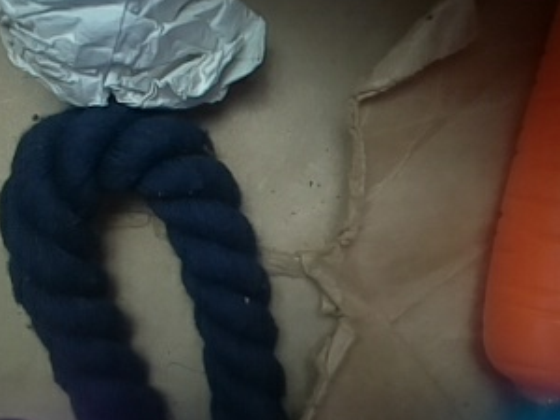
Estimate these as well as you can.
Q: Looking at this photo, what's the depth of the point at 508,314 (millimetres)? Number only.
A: 128
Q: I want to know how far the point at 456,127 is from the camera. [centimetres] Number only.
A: 13.8
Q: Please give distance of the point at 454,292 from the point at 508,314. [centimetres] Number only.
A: 1.6
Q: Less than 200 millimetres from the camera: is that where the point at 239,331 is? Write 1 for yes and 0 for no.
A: 1
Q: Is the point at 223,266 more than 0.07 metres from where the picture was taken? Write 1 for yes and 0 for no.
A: 1
